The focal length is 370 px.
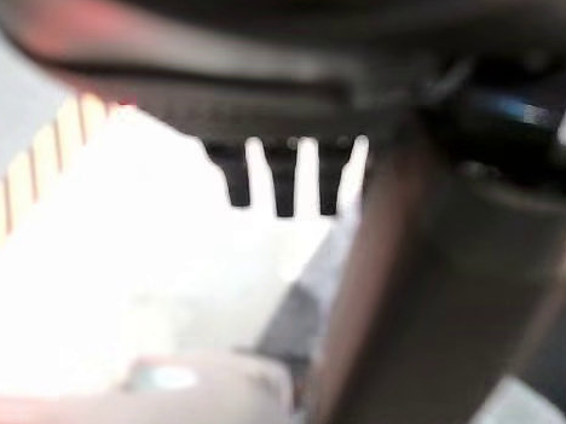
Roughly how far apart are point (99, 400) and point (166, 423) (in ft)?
0.053

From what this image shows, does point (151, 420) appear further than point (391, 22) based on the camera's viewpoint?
Yes

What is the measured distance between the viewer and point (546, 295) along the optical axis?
50mm

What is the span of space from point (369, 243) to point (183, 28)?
41 millimetres

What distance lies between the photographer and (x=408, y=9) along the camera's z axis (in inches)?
1.69

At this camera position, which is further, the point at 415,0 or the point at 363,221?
the point at 363,221

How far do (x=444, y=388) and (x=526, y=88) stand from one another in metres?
0.051

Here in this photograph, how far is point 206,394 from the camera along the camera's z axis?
9.9 cm

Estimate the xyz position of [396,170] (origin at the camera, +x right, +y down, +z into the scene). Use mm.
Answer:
(17, -6, 56)

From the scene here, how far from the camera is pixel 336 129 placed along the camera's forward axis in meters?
0.061

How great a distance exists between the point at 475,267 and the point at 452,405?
3.4cm

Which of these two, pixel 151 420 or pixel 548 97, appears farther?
pixel 151 420

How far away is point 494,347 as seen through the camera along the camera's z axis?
0.056 metres

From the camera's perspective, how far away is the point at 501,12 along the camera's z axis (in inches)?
1.66

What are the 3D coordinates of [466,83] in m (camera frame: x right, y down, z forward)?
(0.024, -0.017, 0.049)

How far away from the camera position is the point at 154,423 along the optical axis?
78mm

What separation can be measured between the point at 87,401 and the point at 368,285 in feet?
0.224

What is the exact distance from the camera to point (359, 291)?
0.212 ft

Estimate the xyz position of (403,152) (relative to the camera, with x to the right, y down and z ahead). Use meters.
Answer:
(0.018, -0.009, 0.055)

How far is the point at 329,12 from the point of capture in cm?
4.4

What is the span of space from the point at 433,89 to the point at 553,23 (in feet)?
0.048
